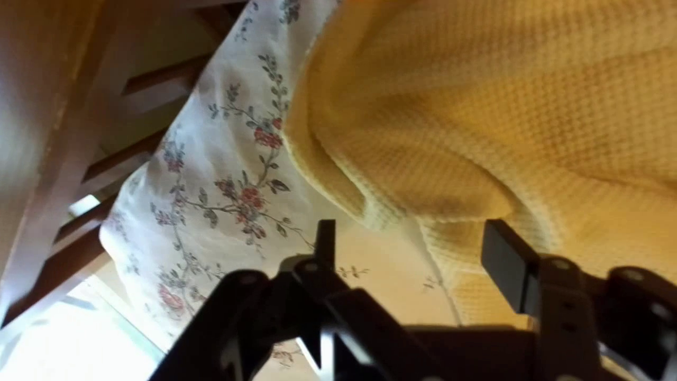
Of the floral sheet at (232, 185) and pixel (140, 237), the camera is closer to the floral sheet at (232, 185).
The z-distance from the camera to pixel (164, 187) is 34.7 centimeters.
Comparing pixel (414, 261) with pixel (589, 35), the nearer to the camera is pixel (589, 35).
